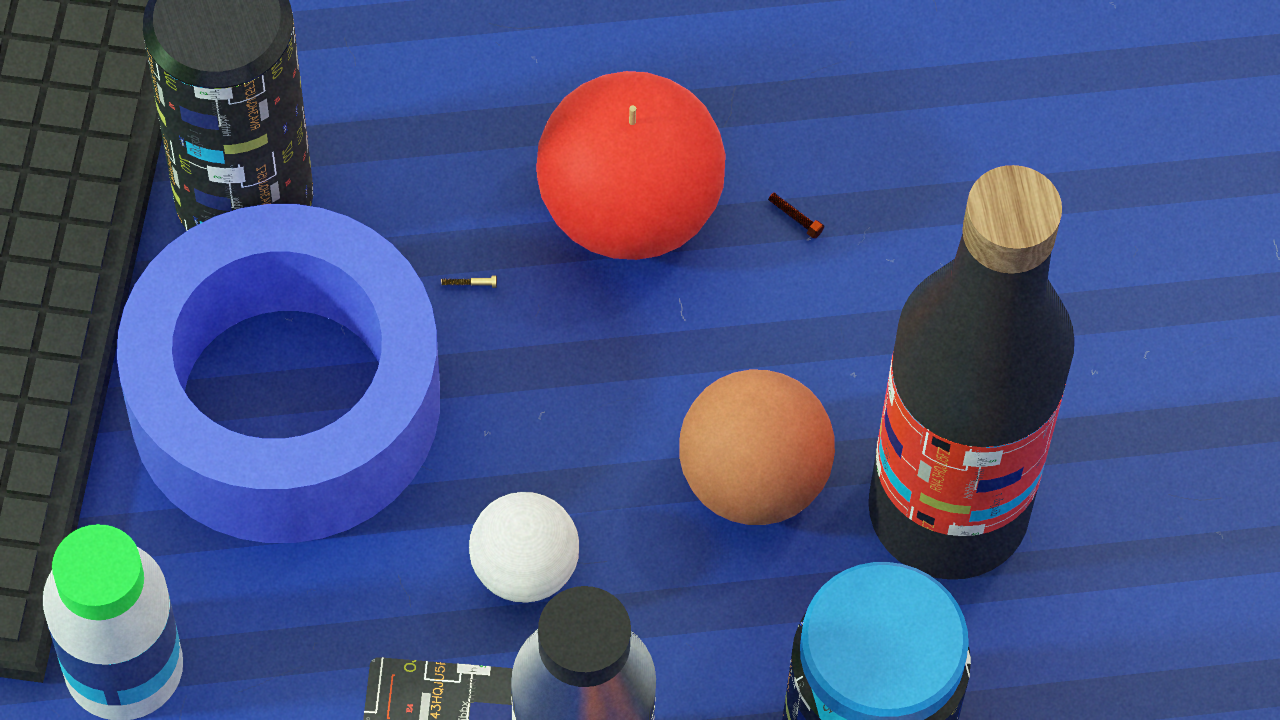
Input: How far is the point at (181, 42) to the ball @ (524, 547) (m)? Round it. Answer in a sentence.
Output: It comes to 0.2 metres.
Input: what is distance of the bottle @ (975, 387) to the camera
(in m) Round it. Answer in a sentence.
Output: It's about 1.3 metres away.
Input: How far would I have to move to get from the bottle @ (975, 387) to the point at (242, 457) in a straight line (m)? Round it. Answer in a sentence.
Output: It comes to 0.3 metres.
Input: Estimate depth: the ball @ (524, 547). (in m) Round it. Tell me briefly.
Output: Estimated at 1.4 metres.
